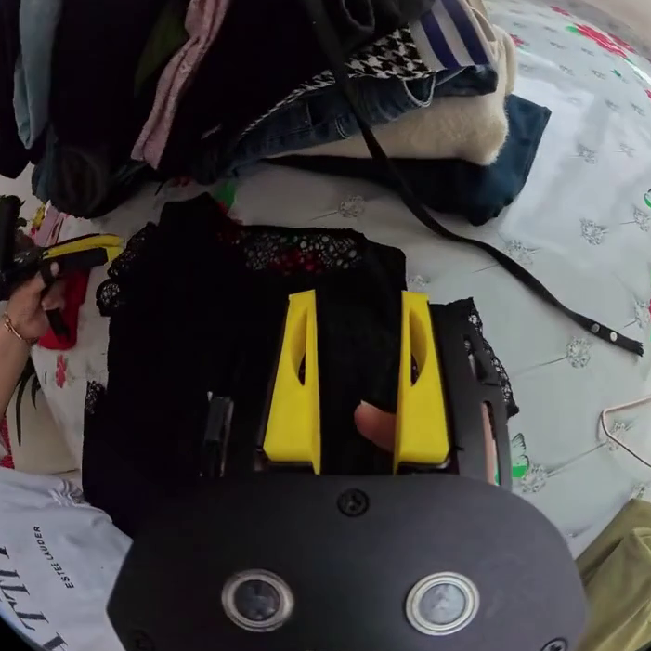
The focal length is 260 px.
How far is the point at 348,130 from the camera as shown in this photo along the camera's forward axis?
0.184m

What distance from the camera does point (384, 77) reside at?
4.84 inches

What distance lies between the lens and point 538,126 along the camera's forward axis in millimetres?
197

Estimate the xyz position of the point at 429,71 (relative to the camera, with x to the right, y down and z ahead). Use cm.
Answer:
(6.8, -16.7, 11.2)

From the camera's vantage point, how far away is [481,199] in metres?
0.194

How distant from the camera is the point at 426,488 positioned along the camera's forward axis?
4.8 cm

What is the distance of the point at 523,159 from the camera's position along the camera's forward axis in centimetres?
20.1

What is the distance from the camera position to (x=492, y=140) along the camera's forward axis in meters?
0.165

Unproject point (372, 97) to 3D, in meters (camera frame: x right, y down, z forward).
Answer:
(0.033, -0.166, 0.144)

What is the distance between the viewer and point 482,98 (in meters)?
0.143

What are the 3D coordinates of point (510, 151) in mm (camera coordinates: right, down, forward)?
(202, -187, 200)

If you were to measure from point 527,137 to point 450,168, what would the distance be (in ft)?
0.468

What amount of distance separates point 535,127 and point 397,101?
23.3 centimetres

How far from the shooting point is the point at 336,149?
21.9cm
